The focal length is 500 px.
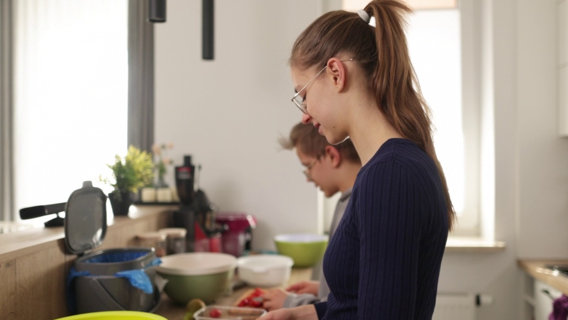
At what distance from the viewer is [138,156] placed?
7.07 feet

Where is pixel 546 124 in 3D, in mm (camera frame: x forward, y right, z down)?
(2642, 1417, -191)

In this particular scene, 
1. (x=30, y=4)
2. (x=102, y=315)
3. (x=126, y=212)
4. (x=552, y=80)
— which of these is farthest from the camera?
(x=30, y=4)

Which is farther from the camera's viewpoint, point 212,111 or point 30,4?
point 30,4

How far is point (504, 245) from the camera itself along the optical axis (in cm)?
260

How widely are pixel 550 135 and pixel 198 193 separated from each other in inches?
74.4

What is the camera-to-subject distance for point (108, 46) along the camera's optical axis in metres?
3.83

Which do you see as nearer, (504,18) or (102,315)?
(102,315)

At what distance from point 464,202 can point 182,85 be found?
1797 millimetres

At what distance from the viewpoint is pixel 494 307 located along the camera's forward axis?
2675 millimetres

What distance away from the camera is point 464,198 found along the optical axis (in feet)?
9.69

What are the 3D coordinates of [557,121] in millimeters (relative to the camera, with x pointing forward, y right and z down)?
(2643, 1476, -207)

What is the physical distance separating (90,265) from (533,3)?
2.52m

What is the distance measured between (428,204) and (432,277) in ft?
0.50

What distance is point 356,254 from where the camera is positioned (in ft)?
2.82

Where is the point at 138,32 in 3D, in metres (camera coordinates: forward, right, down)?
(3.38, -0.96, -0.84)

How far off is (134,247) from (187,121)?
1.27 metres

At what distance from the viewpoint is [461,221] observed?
116 inches

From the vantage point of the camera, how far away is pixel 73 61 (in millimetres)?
3888

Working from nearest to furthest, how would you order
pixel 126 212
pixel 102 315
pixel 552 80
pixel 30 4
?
1. pixel 102 315
2. pixel 126 212
3. pixel 552 80
4. pixel 30 4

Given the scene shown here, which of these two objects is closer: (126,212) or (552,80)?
(126,212)

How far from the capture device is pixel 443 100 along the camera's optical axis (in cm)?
297

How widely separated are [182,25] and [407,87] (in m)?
2.22
